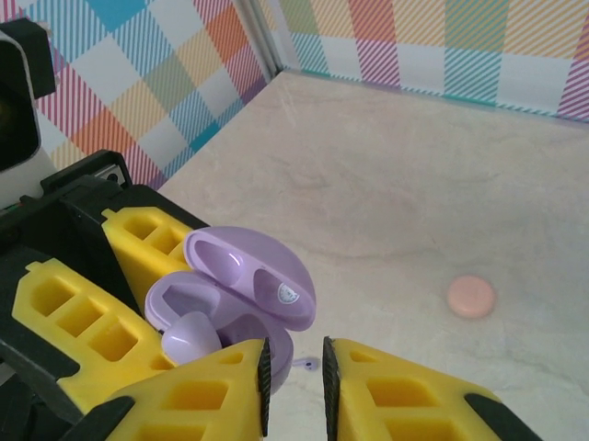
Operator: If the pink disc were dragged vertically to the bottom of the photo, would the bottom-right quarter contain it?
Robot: yes
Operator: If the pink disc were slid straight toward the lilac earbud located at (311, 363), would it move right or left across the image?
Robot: left
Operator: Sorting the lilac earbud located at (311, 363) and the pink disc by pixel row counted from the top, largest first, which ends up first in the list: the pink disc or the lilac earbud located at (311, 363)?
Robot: the lilac earbud
